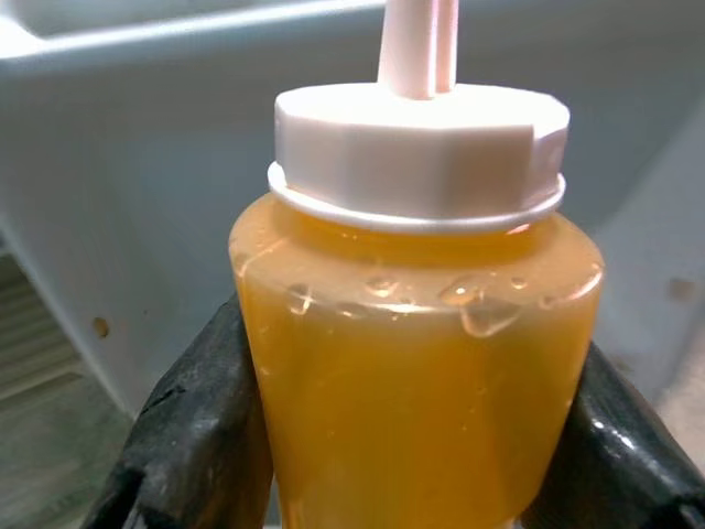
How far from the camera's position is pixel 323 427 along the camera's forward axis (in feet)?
0.192

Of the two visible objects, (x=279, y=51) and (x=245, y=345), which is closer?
(x=245, y=345)

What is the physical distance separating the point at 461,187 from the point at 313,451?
4.1 cm

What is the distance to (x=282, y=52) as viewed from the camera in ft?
0.550

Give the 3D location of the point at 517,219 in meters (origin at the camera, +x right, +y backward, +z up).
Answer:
(0.022, -0.057, 0.006)

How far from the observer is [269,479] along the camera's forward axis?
72mm

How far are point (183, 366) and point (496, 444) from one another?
0.147 ft

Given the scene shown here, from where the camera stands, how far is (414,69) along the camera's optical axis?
2.27 inches

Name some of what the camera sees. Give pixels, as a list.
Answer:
- squeeze bottle (418, 320)
- white screw cap (419, 154)

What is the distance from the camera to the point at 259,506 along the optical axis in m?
0.070

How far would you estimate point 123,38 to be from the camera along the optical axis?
0.524 feet

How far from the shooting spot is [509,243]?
0.196 ft

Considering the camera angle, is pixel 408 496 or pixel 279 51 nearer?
pixel 408 496

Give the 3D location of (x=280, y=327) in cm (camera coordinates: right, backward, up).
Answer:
(-0.9, -5.6, -0.8)

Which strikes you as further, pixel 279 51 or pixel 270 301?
pixel 279 51

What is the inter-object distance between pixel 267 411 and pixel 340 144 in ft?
0.130

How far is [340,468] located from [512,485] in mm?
24

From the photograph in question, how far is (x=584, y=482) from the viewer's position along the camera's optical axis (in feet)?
0.196
